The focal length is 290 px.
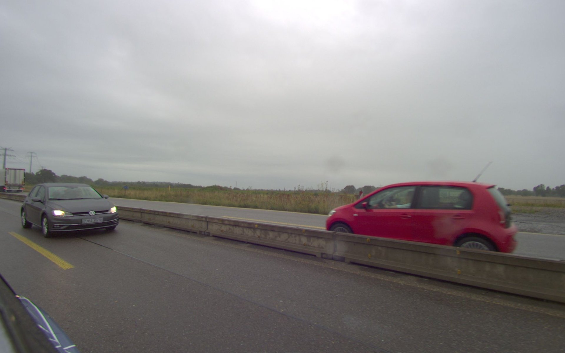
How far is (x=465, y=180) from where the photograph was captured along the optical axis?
15.9ft

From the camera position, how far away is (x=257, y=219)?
38.4ft

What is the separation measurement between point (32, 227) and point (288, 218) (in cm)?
844

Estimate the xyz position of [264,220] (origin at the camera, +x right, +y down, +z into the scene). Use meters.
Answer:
(-0.54, 1.70, 11.43)

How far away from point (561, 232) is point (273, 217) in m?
9.40

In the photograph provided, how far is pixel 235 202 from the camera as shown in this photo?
20.6 m

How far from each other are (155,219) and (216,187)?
54820 millimetres

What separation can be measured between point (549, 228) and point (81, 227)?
447 inches

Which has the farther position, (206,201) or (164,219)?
(206,201)

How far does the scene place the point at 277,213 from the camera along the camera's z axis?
14383 mm

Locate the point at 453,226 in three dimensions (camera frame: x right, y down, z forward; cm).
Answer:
(294, 82, 490)

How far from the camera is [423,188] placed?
535 cm

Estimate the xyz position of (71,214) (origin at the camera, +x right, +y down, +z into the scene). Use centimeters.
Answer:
(-621, 115, 881)

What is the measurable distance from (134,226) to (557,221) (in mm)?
10706

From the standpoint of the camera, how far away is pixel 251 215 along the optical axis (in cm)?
1324

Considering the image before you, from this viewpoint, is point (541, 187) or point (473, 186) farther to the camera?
point (473, 186)

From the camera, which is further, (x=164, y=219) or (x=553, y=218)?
(x=164, y=219)

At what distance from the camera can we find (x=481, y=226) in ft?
15.3

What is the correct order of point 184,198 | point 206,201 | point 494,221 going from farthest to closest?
point 184,198, point 206,201, point 494,221

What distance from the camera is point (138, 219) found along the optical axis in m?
10.8

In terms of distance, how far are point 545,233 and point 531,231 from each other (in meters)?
0.15

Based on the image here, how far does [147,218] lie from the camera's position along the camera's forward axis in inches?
395

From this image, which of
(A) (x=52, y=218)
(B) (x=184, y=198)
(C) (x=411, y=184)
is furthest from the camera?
(B) (x=184, y=198)
